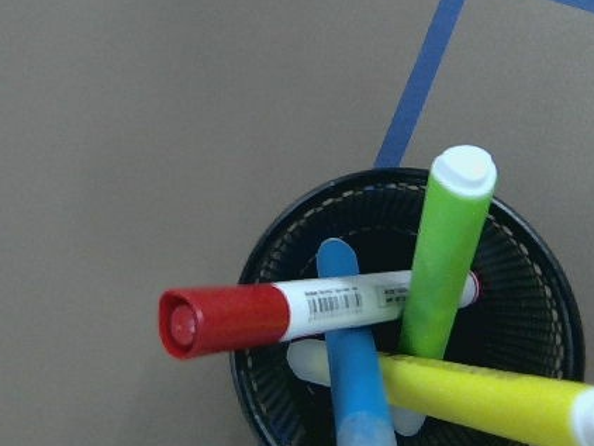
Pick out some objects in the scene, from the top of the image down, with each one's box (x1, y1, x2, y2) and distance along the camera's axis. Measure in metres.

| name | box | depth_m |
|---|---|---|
| green marker | [393, 145, 497, 435] | 0.153 |
| red marker | [159, 270, 480, 359] | 0.144 |

